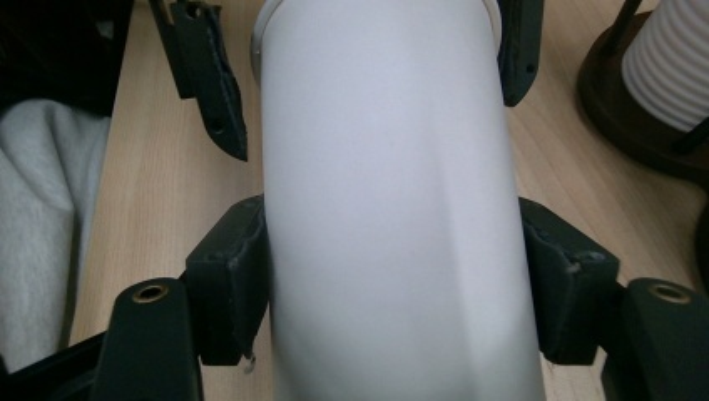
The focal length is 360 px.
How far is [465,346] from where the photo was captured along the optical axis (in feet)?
0.200

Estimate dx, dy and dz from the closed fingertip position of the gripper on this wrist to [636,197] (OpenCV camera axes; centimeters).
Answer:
(12.1, -0.8, 5.4)

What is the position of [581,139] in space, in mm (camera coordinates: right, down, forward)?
(116, -31, 184)

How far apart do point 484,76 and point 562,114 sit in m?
0.146

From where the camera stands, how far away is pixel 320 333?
65 millimetres

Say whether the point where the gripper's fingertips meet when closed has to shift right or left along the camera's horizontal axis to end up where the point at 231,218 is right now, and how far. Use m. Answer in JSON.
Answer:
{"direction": "left", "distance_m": 0.036}

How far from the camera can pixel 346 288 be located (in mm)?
64

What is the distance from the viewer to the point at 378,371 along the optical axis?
6.0 centimetres

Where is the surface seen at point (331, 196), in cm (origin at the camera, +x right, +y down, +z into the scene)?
(-0.4, -0.1, 6.6)

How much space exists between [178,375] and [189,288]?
1.9 cm

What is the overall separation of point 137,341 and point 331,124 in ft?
0.154

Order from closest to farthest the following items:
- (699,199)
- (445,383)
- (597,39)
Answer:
(445,383)
(699,199)
(597,39)

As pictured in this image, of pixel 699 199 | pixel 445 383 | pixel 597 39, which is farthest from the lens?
pixel 597 39

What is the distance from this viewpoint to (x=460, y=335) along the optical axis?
61mm

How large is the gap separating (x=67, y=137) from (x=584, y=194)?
0.335 meters

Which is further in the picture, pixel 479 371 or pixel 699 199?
pixel 699 199

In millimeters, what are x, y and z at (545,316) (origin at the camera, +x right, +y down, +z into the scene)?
(38, 23, 71)

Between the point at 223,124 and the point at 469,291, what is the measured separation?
7.3 cm

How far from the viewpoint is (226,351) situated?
6.6 cm

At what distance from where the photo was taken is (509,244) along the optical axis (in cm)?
6.9

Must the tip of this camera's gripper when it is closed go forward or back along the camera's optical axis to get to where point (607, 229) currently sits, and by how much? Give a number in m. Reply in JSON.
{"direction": "forward", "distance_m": 0.049}

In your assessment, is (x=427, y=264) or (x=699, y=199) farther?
(x=699, y=199)

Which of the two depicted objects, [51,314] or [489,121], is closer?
[489,121]

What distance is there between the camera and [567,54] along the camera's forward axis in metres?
0.210

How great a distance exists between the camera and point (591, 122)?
0.187 m

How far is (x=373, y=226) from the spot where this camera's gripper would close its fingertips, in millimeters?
49

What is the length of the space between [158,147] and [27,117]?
11.4 cm
